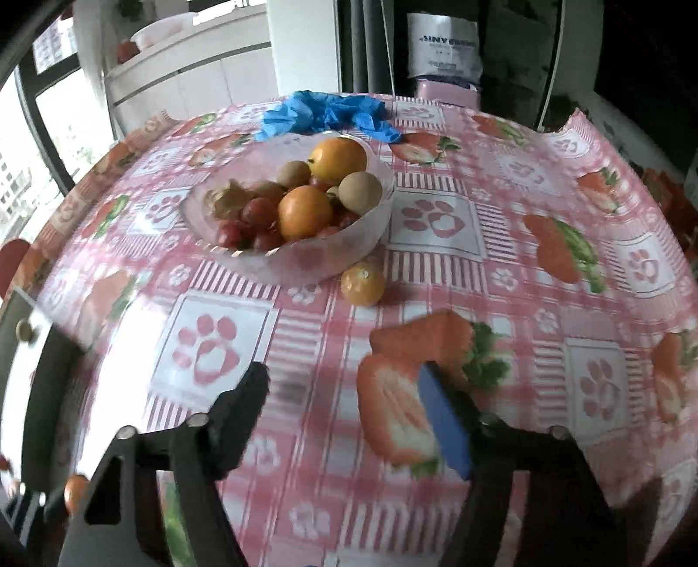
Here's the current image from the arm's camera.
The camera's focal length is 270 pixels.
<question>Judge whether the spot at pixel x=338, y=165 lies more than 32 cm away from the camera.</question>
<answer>Nope.</answer>
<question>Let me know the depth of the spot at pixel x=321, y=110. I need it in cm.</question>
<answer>Seen from the camera, the spot at pixel x=321, y=110 lies at a depth of 25.0 cm.</answer>
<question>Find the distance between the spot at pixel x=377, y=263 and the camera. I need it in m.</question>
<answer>The camera is separated from the spot at pixel x=377, y=263 by 0.147 m.</answer>
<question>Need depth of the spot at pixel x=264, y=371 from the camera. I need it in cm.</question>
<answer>The distance between the lens and the spot at pixel x=264, y=371 is 10.2 cm.</answer>
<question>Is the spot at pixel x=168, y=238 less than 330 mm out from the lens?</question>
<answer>Yep.</answer>
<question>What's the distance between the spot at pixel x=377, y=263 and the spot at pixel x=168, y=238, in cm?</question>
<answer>The distance from the spot at pixel x=377, y=263 to the spot at pixel x=168, y=238 is 15.9 cm.</answer>
